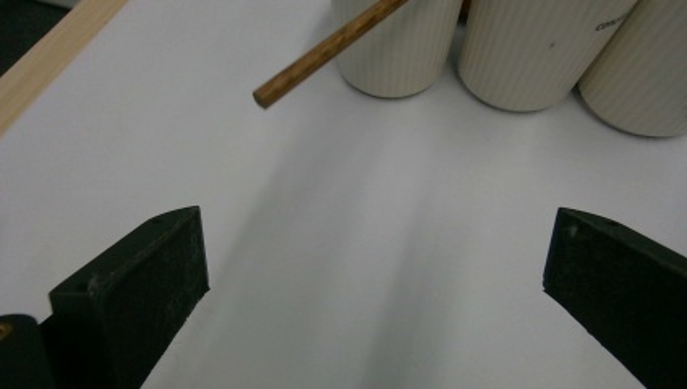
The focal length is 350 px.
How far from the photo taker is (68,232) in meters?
0.24

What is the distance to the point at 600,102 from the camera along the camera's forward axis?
0.795 feet

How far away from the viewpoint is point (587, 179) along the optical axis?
232mm

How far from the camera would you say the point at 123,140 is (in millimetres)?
269

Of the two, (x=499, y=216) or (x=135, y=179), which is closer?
(x=499, y=216)

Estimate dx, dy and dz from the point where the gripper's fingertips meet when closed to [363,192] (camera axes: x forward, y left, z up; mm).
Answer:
(123, -4, 9)

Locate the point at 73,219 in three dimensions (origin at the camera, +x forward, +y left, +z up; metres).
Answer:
(0.240, 0.186, -0.017)

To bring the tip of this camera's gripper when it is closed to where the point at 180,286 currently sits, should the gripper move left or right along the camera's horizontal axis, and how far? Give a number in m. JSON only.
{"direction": "left", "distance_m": 0.044}

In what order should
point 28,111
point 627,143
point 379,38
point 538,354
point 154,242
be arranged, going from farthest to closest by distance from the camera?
point 28,111 > point 627,143 > point 379,38 > point 538,354 > point 154,242

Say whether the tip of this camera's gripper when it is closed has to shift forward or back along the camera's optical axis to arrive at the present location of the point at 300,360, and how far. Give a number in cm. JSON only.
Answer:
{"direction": "forward", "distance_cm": 7.8}

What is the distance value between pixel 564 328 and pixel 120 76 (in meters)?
0.38

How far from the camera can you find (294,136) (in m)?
0.26

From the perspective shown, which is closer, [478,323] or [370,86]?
[478,323]

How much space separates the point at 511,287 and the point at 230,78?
0.850 ft

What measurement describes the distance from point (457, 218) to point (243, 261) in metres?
0.14

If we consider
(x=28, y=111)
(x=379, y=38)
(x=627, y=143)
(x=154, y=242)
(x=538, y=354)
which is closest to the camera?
(x=154, y=242)

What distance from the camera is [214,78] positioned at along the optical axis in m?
0.29

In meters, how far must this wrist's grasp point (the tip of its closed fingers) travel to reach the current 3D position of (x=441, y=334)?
0.12

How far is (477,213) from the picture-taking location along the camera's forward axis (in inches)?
8.87

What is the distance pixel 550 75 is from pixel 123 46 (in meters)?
0.35

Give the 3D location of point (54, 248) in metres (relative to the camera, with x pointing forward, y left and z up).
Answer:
(0.231, 0.192, -0.036)

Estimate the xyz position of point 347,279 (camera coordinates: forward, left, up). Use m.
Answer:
(0.211, -0.002, -0.051)

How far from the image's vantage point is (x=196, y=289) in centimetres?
8.0

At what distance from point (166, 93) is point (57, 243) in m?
0.14

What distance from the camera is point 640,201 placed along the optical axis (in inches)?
8.75

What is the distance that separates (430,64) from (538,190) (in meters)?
0.11
